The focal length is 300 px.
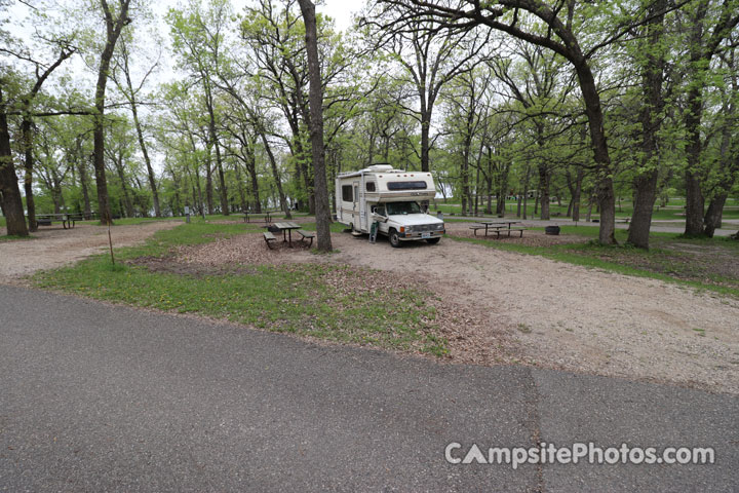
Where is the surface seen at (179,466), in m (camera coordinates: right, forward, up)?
(-1.51, 2.36, -1.74)

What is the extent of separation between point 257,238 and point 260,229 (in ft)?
12.8

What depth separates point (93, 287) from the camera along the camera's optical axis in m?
6.84

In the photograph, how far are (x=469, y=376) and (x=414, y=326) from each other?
1.56m

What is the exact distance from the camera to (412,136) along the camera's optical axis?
33.3 metres

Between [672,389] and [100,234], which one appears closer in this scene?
[672,389]

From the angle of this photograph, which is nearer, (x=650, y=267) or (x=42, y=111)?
(x=650, y=267)

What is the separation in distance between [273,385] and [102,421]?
155cm

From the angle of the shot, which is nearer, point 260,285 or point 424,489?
point 424,489

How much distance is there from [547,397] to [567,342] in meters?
1.71

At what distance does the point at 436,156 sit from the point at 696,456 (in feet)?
118

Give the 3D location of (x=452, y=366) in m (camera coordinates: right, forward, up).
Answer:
(1.08, 3.89, -1.56)

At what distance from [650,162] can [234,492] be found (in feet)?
43.6

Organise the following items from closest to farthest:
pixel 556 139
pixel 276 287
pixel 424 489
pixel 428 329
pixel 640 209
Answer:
pixel 424 489 < pixel 428 329 < pixel 276 287 < pixel 640 209 < pixel 556 139

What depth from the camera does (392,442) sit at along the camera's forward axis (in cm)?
263

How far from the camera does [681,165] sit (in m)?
9.36

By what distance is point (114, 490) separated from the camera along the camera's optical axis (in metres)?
2.15

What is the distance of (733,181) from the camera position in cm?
1329

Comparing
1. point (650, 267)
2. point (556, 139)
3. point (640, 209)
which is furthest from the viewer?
point (556, 139)

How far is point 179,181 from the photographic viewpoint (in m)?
50.5

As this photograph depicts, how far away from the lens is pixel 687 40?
35.1 feet

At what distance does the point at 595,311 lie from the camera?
573 centimetres

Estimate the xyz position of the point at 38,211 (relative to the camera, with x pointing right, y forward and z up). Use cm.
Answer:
(-5907, 5306, 632)
